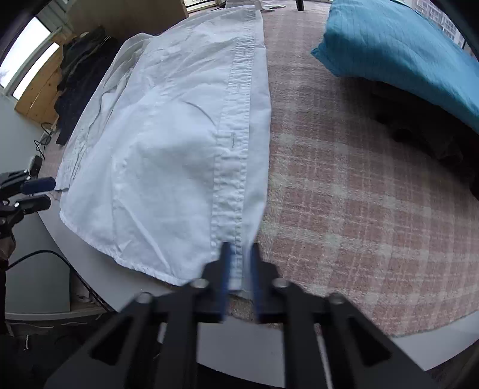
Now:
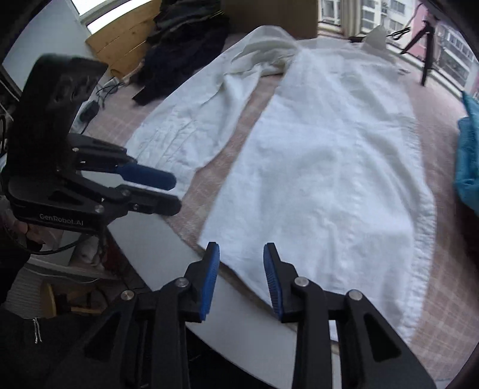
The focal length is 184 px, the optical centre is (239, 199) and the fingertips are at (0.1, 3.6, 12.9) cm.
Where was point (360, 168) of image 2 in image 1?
[156, 111]
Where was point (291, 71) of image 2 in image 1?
[138, 67]
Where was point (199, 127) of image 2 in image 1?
[88, 145]
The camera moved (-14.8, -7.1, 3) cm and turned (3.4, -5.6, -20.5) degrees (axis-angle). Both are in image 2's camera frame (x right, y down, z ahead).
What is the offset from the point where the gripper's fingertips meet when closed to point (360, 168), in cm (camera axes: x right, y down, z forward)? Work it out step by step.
Match in image 1: (156, 111)
Lens distortion: too large to triangulate
Depth ≈ 16.0 cm
Right of the camera ≈ 12.6 cm
Down from the camera ≈ -3.2 cm
From the fingertips = (right, down, depth) - fingertips = (12.6, -3.2, 16.0) - (0.1, 3.6, 12.9) = (12.5, -6.8, 3.1) cm
Between the fingers? no
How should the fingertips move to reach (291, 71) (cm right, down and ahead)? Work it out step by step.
Match in image 1: (138, 67)
Lens distortion: too large to triangulate
Depth ≈ 22.5 cm
Right of the camera ≈ 8.0 cm
Down from the camera ≈ -19.6 cm
From the fingertips = (right, down, depth) - fingertips = (8.0, -19.6, 22.5) - (0.1, 3.6, 12.9) = (7.9, -23.2, 9.6) cm
Between the fingers? no
